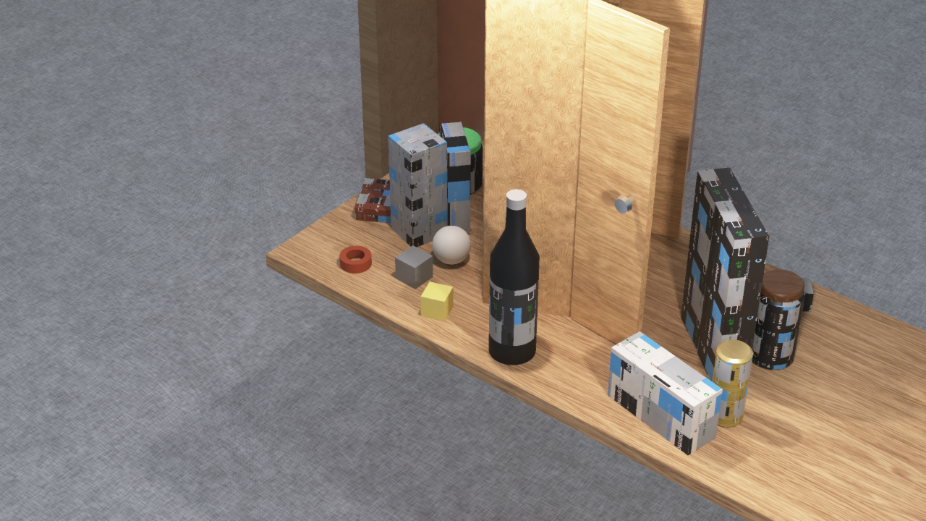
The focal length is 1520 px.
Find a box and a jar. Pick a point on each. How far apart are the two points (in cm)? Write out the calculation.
Box: at (417, 184), depth ≈ 258.9 cm
Jar: at (778, 319), depth ≈ 233.8 cm
Offset in the image plane ≈ 60.3 cm
Depth offset = 258.9 - 233.8 = 25.1 cm
Straight-line distance = √(offset in the image plane² + depth offset²) = √(60.3² + 25.1²) = 65.3 cm
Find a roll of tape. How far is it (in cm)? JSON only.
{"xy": [355, 264], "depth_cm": 259.5}
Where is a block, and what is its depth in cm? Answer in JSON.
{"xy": [437, 301], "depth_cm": 248.3}
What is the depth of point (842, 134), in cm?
434.4
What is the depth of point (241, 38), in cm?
478.9
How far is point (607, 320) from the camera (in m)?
2.44
